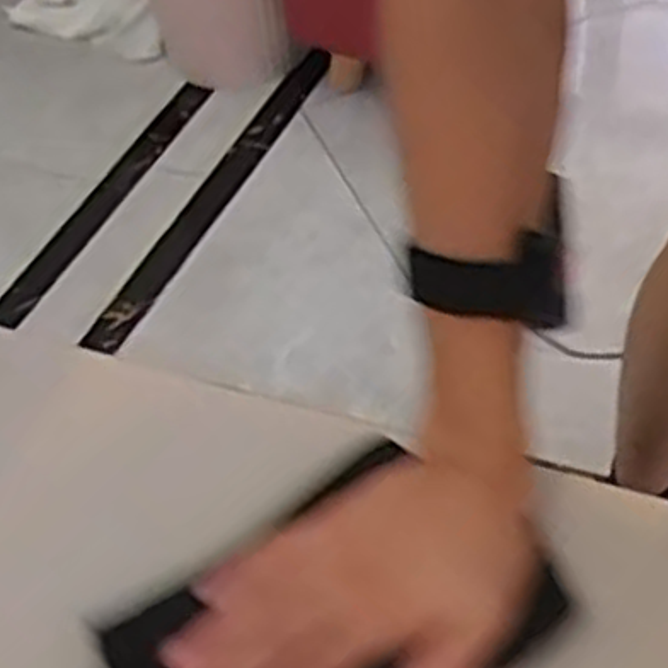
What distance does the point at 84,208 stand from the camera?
1432 millimetres

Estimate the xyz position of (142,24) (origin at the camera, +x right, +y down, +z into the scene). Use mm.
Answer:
(-267, -433, 1613)

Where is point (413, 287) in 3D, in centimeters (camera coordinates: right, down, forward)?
(3.3, -1.9, 46.2)

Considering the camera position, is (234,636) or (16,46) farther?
(16,46)

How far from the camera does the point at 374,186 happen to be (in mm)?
1362

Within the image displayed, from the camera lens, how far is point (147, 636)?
0.492 meters

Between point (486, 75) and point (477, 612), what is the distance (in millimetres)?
215

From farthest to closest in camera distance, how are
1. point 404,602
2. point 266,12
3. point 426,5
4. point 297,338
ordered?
point 266,12 → point 297,338 → point 404,602 → point 426,5

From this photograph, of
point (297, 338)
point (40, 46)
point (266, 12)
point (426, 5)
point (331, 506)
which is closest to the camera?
point (426, 5)

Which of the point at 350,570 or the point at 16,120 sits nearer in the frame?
the point at 350,570

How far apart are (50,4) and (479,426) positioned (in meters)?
1.437

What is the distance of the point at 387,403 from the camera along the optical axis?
114.2 cm

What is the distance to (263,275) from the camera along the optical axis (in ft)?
4.378

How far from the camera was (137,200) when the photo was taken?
56.52 inches

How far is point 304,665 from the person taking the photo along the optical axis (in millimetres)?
461

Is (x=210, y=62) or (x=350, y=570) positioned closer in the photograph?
(x=350, y=570)

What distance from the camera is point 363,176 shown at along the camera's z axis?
1.385m

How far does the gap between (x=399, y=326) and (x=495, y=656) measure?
0.769 m

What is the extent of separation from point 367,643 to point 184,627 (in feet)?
0.275

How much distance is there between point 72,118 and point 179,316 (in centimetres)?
40.8

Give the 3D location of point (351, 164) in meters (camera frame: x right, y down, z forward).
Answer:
(0.023, -0.212, 1.416)

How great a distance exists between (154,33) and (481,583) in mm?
1312

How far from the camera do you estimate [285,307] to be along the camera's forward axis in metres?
1.296
